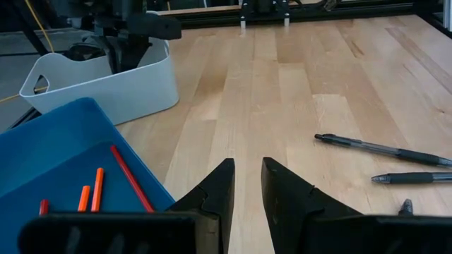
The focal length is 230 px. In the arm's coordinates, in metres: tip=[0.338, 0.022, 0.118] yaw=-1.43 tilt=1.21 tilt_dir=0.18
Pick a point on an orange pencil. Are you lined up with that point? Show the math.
Orange pencil: at (99, 176)
Spot straight below the gripper: below the picture
Gap right in the picture ≈ -0.172 m
Gap up in the picture ≈ 0.093 m
Picture right, in the arm's axes = (cos(yaw), sin(yaw)) = (cos(-1.43), sin(-1.43)) = (0.140, -0.990)
Picture up, in the arm's axes = (-sin(yaw), cos(yaw)) = (0.990, 0.140)
Move = gap right * picture right + gap up * picture up = -0.172 * (0.140, -0.990) + 0.093 * (0.990, 0.140) = (0.068, 0.183) m
New position = tip + move = (0.338, 0.022) + (0.068, 0.183) = (0.406, 0.205) m
Distance to move = sqrt(0.068^2 + 0.183^2) = 0.195 m
Lined up (within 0.02 m)? 0.195 >= 0.02, so no
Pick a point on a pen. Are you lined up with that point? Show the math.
Pen: at (422, 158)
Spot straight below the gripper: below the picture
Gap right in the picture ≈ 0.188 m
Gap up in the picture ≈ 0.093 m
Picture right, in the arm's axes = (cos(yaw), sin(yaw)) = (cos(-1.43), sin(-1.43)) = (0.140, -0.990)
Picture up, in the arm's axes = (-sin(yaw), cos(yaw)) = (0.990, 0.140)
Move = gap right * picture right + gap up * picture up = 0.188 * (0.140, -0.990) + 0.093 * (0.990, 0.140) = (0.118, -0.173) m
New position = tip + move = (0.338, 0.022) + (0.118, -0.173) = (0.456, -0.151) m
Distance to move = sqrt(0.118^2 + (-0.173)^2) = 0.209 m
Lined up (within 0.02 m)? 0.209 >= 0.02, so no
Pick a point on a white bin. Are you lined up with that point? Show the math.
White bin: at (135, 92)
Spot straight below the gripper: below the picture
Gap right in the picture ≈ -0.146 m
Gap up in the picture ≈ 0.202 m
Picture right, in the arm's axes = (cos(yaw), sin(yaw)) = (cos(-1.43), sin(-1.43)) = (0.140, -0.990)
Picture up, in the arm's axes = (-sin(yaw), cos(yaw)) = (0.990, 0.140)
Move = gap right * picture right + gap up * picture up = -0.146 * (0.140, -0.990) + 0.202 * (0.990, 0.140) = (0.180, 0.173) m
New position = tip + move = (0.338, 0.022) + (0.180, 0.173) = (0.518, 0.195) m
Distance to move = sqrt(0.180^2 + 0.173^2) = 0.250 m
Lined up (within 0.02 m)? 0.250 >= 0.02, so no
